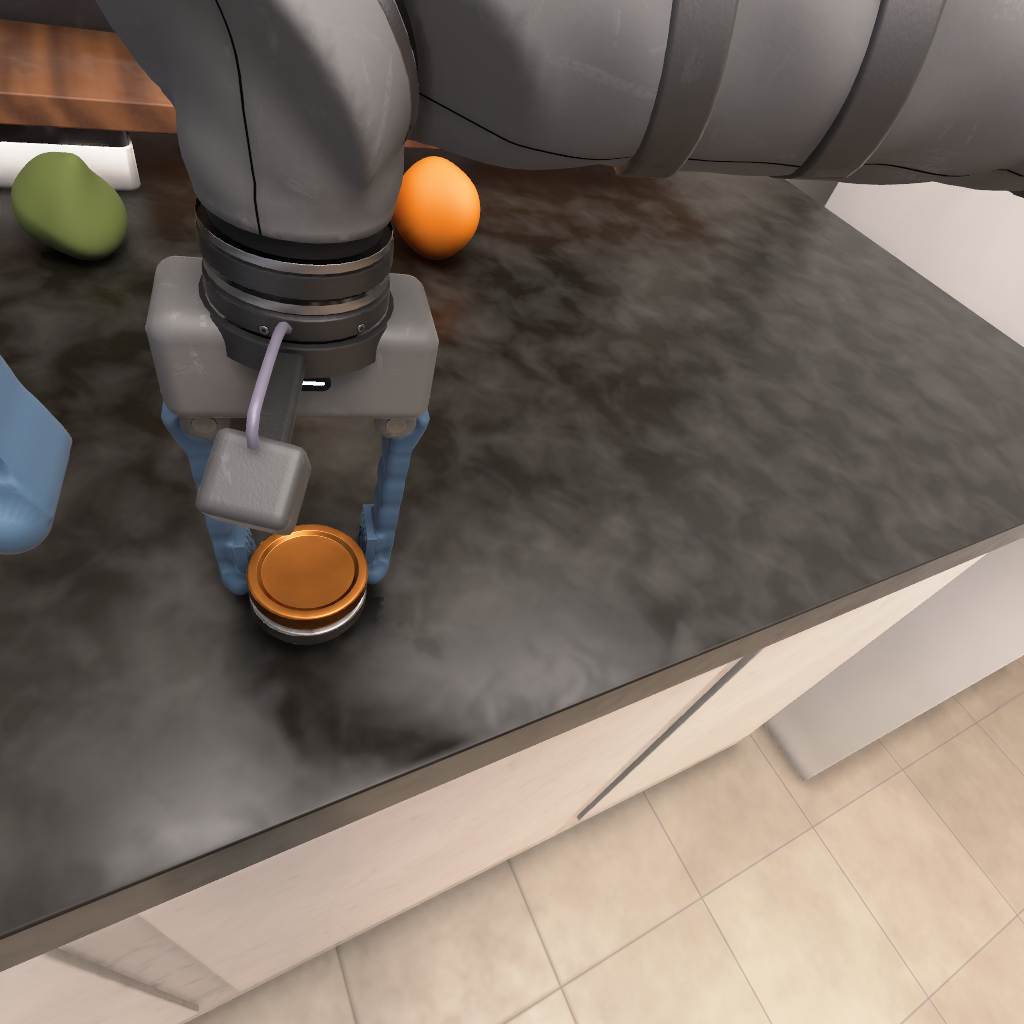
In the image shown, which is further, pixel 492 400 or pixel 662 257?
pixel 662 257

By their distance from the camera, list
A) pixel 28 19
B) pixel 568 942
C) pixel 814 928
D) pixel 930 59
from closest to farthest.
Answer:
pixel 930 59 < pixel 28 19 < pixel 568 942 < pixel 814 928

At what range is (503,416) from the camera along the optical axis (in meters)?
0.501

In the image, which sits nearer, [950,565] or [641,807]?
[950,565]

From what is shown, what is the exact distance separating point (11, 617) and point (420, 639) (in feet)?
0.673

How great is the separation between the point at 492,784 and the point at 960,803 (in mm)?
1447

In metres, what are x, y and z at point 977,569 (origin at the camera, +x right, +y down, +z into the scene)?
(0.739, 0.091, 0.990)

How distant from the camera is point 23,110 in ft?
1.715

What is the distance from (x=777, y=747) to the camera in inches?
56.65

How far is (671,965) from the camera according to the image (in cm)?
110.9

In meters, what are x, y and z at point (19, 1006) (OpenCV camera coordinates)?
(-0.344, 0.346, 0.436)

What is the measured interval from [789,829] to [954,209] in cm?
118.9

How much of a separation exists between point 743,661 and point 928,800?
3.792 feet

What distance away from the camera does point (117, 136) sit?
2.138 ft

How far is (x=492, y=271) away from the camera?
2.130 ft

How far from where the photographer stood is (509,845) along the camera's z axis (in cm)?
95.1

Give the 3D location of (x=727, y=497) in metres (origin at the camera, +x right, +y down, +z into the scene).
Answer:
(0.172, -0.012, 0.498)

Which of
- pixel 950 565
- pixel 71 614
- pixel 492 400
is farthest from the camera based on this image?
pixel 950 565

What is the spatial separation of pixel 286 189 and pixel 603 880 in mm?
1294

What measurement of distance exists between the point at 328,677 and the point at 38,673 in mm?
134

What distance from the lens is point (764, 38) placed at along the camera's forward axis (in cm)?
14.7

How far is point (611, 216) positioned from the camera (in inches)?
31.96

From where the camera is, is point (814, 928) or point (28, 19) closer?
point (28, 19)
